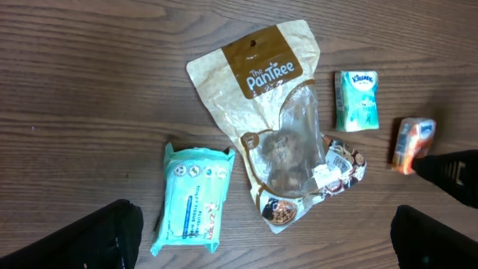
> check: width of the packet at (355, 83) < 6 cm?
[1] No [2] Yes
[2] Yes
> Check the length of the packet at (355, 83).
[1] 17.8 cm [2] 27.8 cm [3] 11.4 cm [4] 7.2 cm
[4] 7.2 cm
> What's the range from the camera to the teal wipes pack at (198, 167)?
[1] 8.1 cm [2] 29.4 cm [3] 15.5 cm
[2] 29.4 cm
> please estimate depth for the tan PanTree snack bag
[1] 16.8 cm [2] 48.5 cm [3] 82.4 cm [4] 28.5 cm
[4] 28.5 cm
